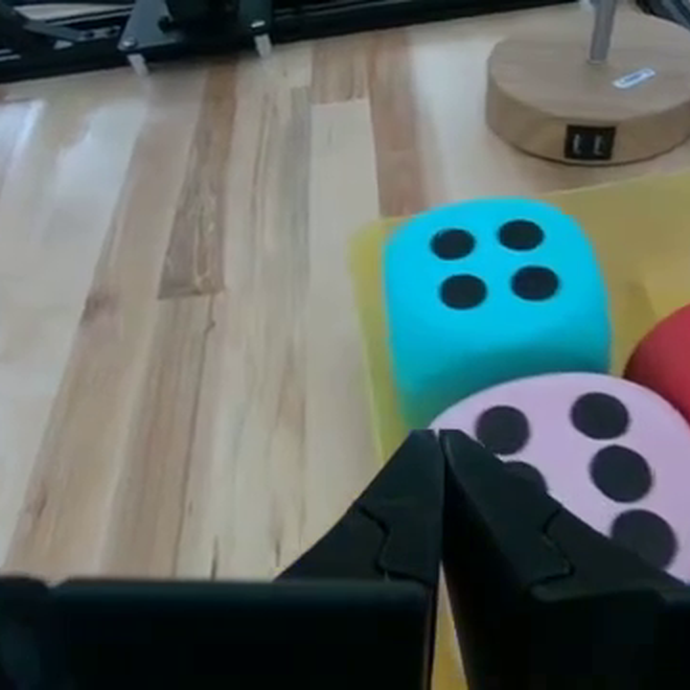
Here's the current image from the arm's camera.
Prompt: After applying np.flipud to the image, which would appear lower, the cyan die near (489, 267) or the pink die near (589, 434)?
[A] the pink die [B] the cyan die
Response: [B] the cyan die

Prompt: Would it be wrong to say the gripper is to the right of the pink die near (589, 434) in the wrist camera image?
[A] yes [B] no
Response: [A] yes

